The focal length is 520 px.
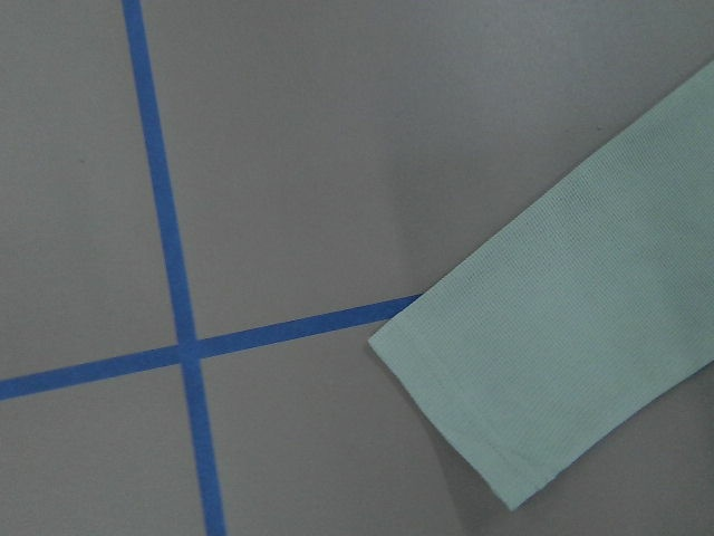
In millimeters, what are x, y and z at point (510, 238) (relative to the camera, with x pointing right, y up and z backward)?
(86, 18, -293)

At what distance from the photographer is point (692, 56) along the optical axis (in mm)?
320

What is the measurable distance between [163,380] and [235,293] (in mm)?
58

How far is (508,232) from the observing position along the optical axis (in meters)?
0.294

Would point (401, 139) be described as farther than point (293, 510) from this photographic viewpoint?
Yes

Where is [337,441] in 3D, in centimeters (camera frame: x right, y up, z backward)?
(-1.1, -9.0, -27.5)

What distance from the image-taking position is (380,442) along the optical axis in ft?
0.910

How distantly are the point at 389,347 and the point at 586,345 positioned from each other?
0.111 meters

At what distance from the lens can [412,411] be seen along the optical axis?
281 mm

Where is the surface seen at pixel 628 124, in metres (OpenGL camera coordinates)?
(0.162, 0.088, -0.310)

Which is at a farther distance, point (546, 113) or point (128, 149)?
point (546, 113)

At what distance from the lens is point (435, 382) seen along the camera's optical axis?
280mm

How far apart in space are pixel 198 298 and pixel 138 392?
56 mm

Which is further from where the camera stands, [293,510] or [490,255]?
[490,255]

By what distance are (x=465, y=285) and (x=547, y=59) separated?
14.7cm

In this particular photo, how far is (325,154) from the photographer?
0.292 m

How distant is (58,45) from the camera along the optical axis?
28.6 cm

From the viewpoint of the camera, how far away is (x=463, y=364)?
0.283 meters

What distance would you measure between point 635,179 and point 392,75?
6.10 inches

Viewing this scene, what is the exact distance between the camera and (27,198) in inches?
10.81

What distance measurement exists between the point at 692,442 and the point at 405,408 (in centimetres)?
16.5
